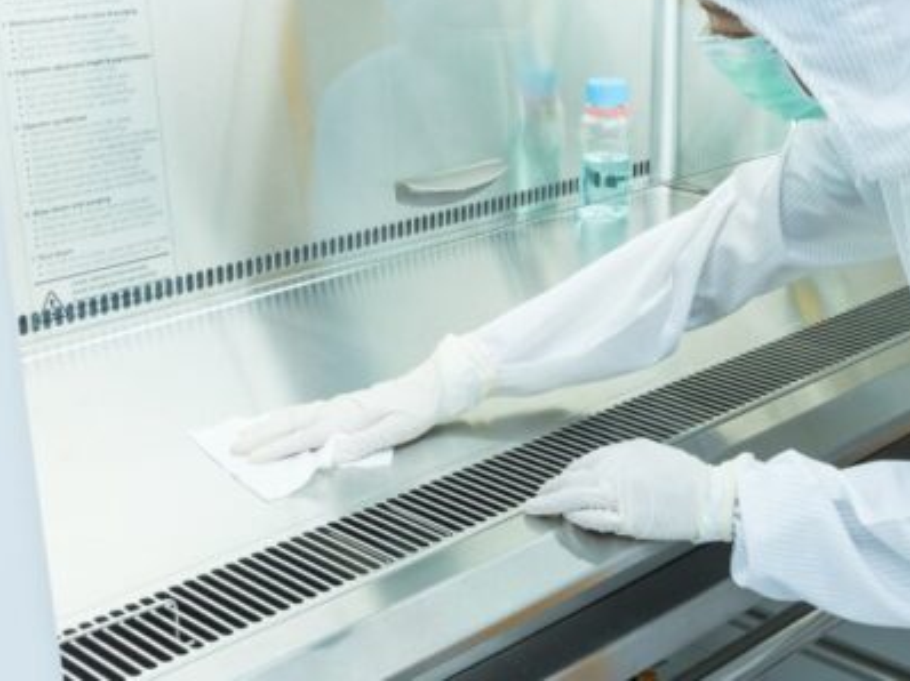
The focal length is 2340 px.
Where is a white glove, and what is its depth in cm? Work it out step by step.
Pixel: (376, 410)
Edges: (232, 453), (492, 371)
Size in the image = √((492 - 232)² + (453 - 371)²) = 273 px
Real size ≈ 23.4 cm
Depth = focal length · real size / size in the image = 2340 · 23.4 / 273 = 200.6 cm
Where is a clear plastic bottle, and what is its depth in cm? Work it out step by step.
Pixel: (604, 149)
Edges: (604, 218), (607, 78)
Size in the image = √((607 - 604)² + (218 - 78)²) = 140 px
Real size ≈ 15.7 cm
Depth = focal length · real size / size in the image = 2340 · 15.7 / 140 = 262.4 cm
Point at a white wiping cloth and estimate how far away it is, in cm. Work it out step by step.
Pixel: (273, 471)
Edges: (190, 437), (389, 462)
Size in the image = √((389 - 190)² + (462 - 437)²) = 201 px
Real size ≈ 16.6 cm
Depth = focal length · real size / size in the image = 2340 · 16.6 / 201 = 193.3 cm
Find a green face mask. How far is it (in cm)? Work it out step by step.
Pixel: (760, 76)
Edges: (700, 35), (824, 117)
Size in the image = √((824 - 700)² + (117 - 35)²) = 149 px
Real size ≈ 12.2 cm
Depth = focal length · real size / size in the image = 2340 · 12.2 / 149 = 191.6 cm
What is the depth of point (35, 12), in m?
2.104
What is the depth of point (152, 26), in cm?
219.0
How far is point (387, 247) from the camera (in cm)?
246.7
